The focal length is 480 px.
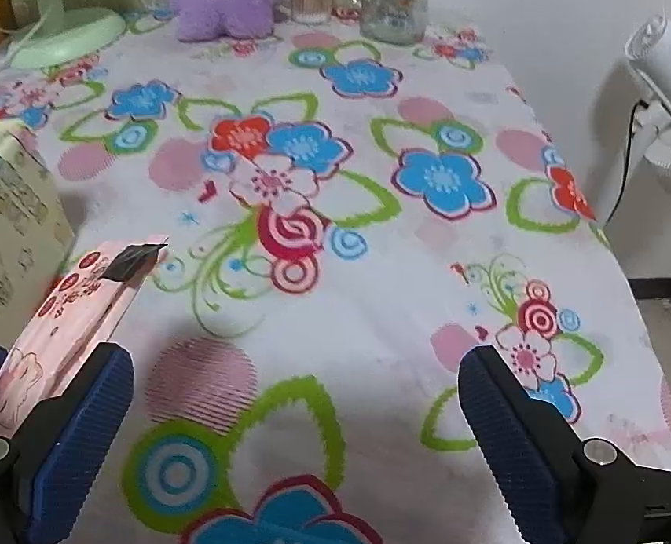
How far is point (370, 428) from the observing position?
0.23m

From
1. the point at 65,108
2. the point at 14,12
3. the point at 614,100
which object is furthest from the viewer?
the point at 614,100

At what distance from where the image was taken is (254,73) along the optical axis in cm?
45.9

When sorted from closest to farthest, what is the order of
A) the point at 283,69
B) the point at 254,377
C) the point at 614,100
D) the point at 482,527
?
the point at 482,527
the point at 254,377
the point at 283,69
the point at 614,100

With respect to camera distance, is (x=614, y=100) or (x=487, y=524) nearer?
(x=487, y=524)

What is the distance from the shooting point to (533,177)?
1.213 ft

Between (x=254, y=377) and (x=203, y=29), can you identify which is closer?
(x=254, y=377)

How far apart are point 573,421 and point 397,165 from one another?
0.745 ft

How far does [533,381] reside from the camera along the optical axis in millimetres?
248

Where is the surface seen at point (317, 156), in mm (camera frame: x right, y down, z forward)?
(-13, -89, 367)

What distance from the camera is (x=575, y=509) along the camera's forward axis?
67 millimetres

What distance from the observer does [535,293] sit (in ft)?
0.95

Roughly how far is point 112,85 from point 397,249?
1.145ft

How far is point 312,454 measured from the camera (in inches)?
8.52

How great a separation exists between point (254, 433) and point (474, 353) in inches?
5.64

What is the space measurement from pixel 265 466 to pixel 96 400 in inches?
5.46

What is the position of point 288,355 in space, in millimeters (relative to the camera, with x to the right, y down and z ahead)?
(-24, 44, 252)

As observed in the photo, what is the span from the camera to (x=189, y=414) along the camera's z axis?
224 mm

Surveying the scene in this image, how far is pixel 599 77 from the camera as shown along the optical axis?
27.59 inches

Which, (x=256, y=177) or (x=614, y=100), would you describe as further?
(x=614, y=100)

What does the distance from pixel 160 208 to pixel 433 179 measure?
0.20m

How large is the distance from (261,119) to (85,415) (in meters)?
0.36

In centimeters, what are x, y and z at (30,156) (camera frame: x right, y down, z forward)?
(-17.0, -6.1, 22.5)
